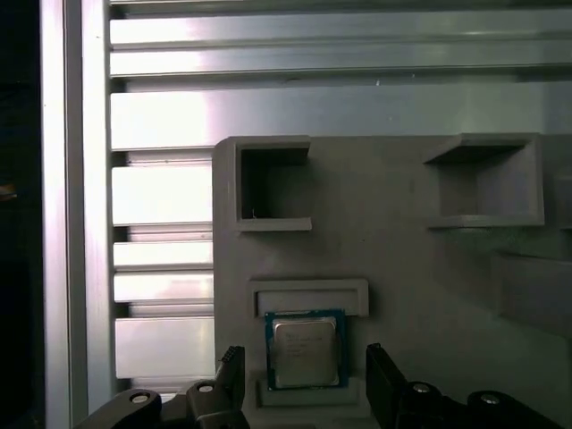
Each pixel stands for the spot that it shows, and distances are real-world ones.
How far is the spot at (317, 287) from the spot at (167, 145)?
about 10.7 centimetres

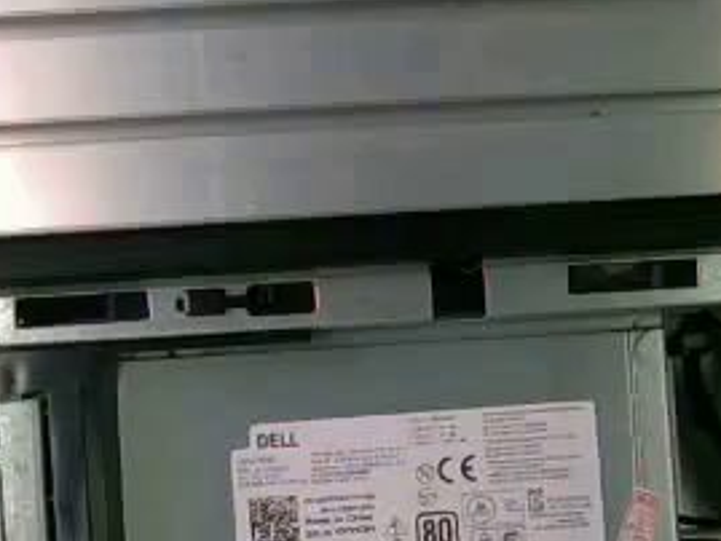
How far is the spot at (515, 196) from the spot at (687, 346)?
about 8.2 centimetres

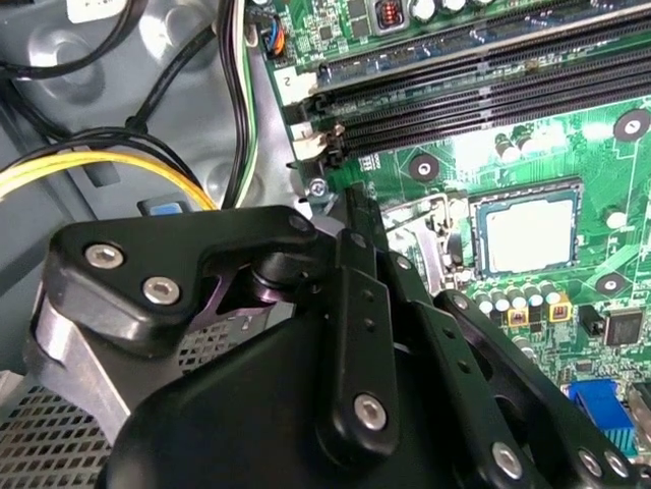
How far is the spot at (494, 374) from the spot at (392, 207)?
about 8.6 centimetres

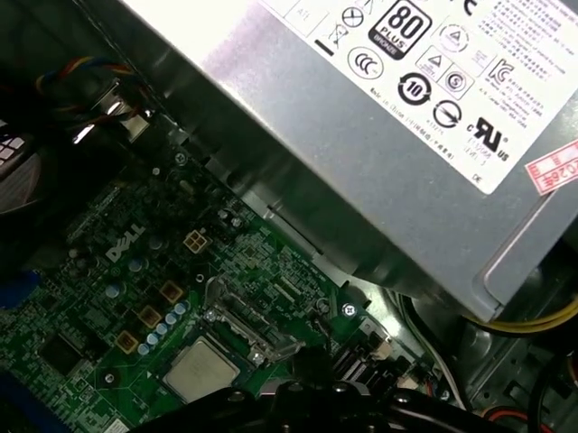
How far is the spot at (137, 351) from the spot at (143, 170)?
about 10.4 centimetres

